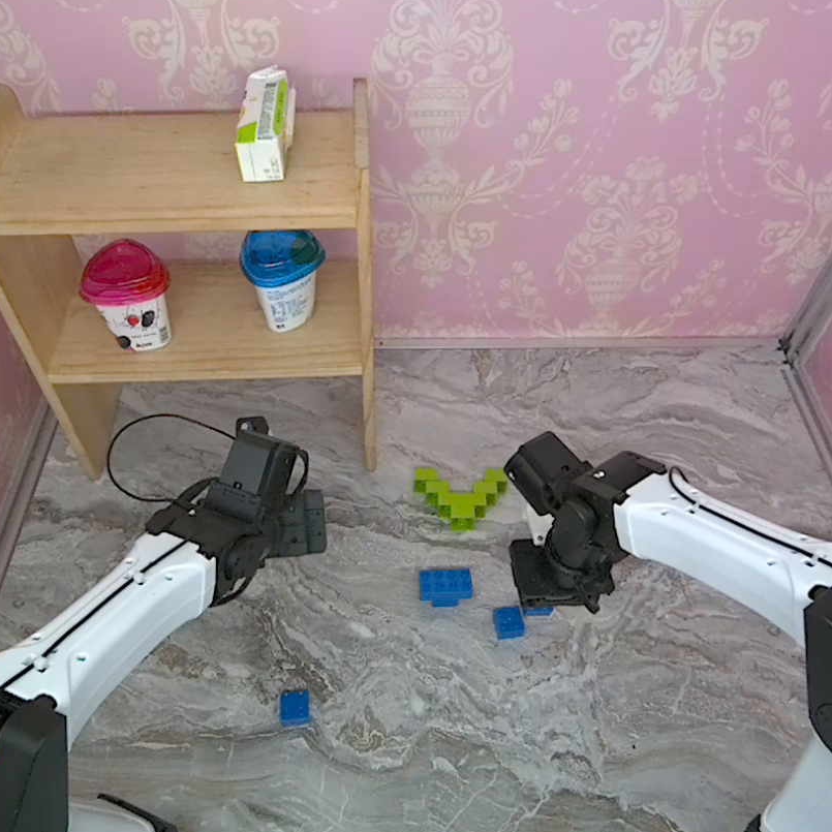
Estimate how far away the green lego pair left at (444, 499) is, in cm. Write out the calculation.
Actual span ≈ 10.0 cm
Edge pixels: (411, 480), (476, 518)
Span in the image = √((476 - 411)² + (518 - 480)²) = 75 px
Focal length ≈ 770 px
Depth = focal length × actual span / span in the image = 770 × 10.0 / 75 = 102.7 cm
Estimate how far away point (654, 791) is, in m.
0.814
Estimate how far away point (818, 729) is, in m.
0.510
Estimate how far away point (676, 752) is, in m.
0.841
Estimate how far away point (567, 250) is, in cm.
112.4
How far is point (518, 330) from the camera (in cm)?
124.9
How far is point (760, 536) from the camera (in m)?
0.545
